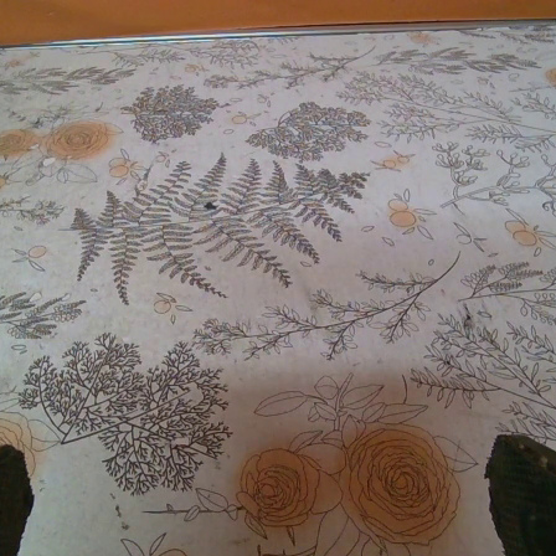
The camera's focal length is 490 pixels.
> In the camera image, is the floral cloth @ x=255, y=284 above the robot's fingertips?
Yes
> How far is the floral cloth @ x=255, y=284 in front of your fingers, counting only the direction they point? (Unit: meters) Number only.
0.126
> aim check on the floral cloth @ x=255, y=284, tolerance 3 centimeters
Yes
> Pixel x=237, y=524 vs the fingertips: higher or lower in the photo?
Lower
